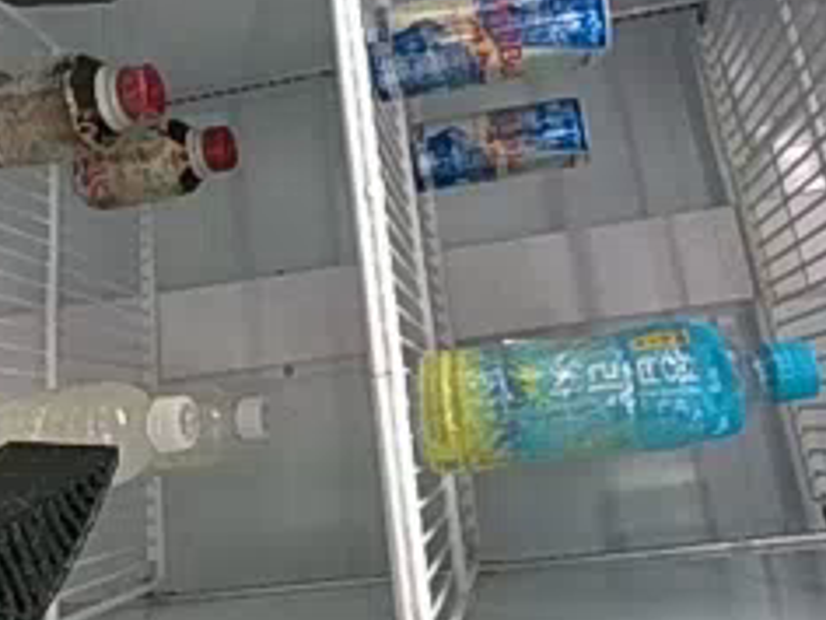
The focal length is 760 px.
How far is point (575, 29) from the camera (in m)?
0.407
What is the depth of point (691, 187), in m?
0.703
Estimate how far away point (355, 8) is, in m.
0.404
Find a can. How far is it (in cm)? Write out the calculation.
Pixel: (491, 145)
Endpoints: (494, 114), (505, 176)
Apparent size = √((505 − 494)² + (176 − 114)²) = 63 px
Physical size ≈ 4.6 cm
Distance from the camera = focal length × physical size / apparent size = 760 × 4.6 / 63 = 55.5 cm
